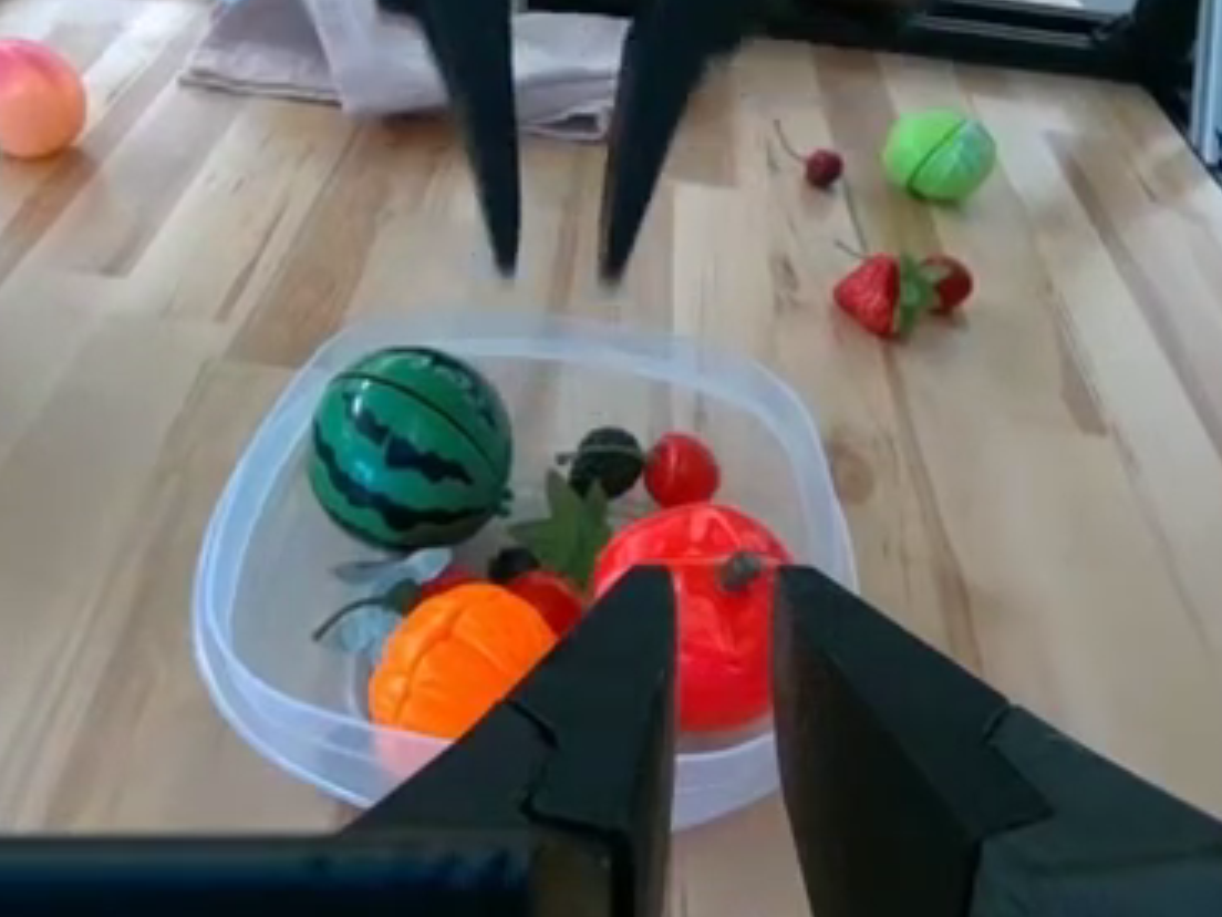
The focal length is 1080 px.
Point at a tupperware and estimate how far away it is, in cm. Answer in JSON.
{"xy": [254, 576], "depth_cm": 32.2}
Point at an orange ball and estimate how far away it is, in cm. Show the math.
Position in the image: (453, 652)
Endpoints: (385, 726), (516, 594)
Size in pixels = sqrt((516 - 385)^2 + (726 - 594)^2) = 186 px
True size ≈ 4.6 cm
Depth = focal length * true size / size in pixels = 1080 * 4.6 / 186 = 26.7 cm
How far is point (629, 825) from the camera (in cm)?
6.2
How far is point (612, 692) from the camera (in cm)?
7.6
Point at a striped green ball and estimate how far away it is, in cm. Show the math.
Position in the image: (406, 450)
Endpoints: (411, 347), (411, 553)
Size in pixels = 553 - 347 = 206 px
True size ≈ 6.2 cm
Depth = focal length * true size / size in pixels = 1080 * 6.2 / 206 = 32.5 cm
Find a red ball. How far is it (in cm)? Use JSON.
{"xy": [702, 609], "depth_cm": 27.1}
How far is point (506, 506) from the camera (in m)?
0.34
